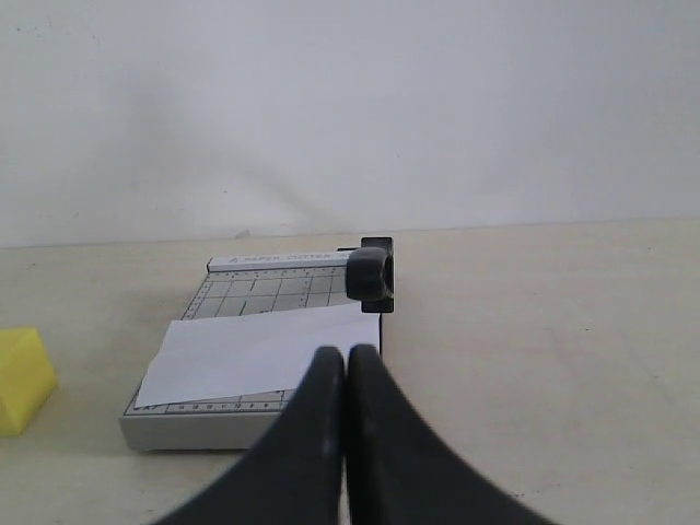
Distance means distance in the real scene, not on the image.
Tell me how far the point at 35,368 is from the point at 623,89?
63.6cm

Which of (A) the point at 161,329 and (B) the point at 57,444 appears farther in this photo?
(A) the point at 161,329

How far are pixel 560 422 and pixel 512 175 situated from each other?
0.337 m

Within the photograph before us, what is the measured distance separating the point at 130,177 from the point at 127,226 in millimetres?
74

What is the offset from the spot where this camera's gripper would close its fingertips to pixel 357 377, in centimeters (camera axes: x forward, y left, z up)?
(-2.1, -0.2, 0.7)

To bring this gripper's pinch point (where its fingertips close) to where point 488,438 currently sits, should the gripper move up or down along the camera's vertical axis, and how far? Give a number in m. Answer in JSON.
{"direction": "down", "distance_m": 0.107}

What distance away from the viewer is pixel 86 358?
512 mm

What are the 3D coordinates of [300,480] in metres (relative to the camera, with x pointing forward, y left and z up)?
(0.068, 0.006, -0.030)

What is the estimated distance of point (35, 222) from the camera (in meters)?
0.740

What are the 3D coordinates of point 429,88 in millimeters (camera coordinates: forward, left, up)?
(609, -91, 171)

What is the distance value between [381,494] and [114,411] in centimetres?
43.7

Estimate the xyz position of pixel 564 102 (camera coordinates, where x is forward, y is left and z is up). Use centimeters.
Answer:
(60.2, -24.0, 15.3)

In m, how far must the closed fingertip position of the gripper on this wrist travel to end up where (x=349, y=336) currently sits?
0.317

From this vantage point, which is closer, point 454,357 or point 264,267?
point 454,357

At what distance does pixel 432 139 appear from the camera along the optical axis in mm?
636

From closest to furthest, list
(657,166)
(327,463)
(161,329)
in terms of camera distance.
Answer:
(327,463)
(161,329)
(657,166)

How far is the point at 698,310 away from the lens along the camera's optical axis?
487 millimetres

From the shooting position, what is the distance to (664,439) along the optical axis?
0.364 metres

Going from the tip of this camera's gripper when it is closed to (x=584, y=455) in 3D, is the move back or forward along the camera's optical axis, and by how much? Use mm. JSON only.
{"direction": "forward", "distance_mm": 239}

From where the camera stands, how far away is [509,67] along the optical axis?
0.590 metres

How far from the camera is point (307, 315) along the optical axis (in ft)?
1.537

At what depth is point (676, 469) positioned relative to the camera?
34.2cm

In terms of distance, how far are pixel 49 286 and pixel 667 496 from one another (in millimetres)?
645

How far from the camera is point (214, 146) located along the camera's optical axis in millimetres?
664

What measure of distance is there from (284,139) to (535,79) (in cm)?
29.2

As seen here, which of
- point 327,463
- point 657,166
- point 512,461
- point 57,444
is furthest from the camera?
point 657,166

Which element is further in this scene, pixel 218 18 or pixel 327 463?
pixel 218 18
